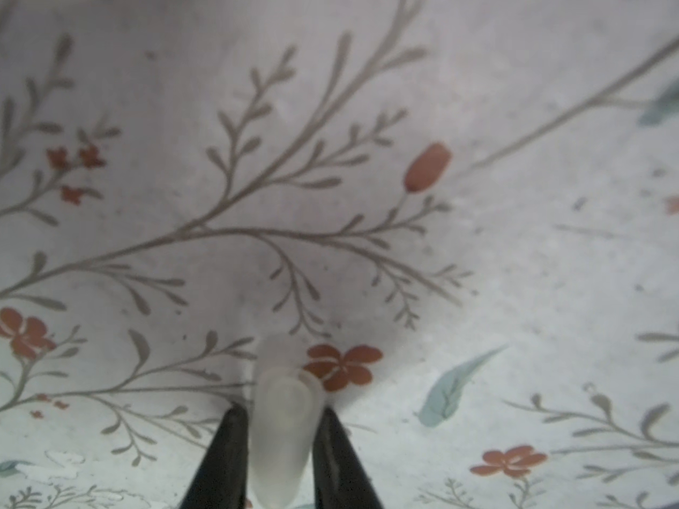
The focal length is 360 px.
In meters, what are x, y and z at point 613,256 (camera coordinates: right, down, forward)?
(0.047, 0.000, 0.072)

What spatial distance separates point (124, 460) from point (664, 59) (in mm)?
151

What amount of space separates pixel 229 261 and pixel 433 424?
0.070 metres

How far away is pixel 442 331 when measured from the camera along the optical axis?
0.268 ft

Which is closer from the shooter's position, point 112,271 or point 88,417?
point 112,271

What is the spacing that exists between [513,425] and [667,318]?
4.1 cm

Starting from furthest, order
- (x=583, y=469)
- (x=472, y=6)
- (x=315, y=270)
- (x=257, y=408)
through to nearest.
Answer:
(x=583, y=469) > (x=257, y=408) > (x=315, y=270) > (x=472, y=6)

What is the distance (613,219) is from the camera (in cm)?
6.8

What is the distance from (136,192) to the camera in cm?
5.6

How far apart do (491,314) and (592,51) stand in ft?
0.151

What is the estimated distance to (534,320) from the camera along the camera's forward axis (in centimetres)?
8.1

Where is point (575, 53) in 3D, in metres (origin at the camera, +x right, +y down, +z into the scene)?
(0.030, -0.025, 0.051)

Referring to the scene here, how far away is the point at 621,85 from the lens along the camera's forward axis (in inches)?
2.13

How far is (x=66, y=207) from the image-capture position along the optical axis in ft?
0.185

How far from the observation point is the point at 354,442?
0.352 feet

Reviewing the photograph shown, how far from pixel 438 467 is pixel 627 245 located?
3.09 inches

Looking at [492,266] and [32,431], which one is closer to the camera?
[492,266]

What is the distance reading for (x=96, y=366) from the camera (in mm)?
82

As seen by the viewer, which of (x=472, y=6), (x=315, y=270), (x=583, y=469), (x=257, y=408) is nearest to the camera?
(x=472, y=6)

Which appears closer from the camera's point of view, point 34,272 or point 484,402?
point 34,272

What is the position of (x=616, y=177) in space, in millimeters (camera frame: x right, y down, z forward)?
(42, -12, 63)

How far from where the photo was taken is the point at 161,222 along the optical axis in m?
0.060

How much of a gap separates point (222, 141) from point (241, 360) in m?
0.050
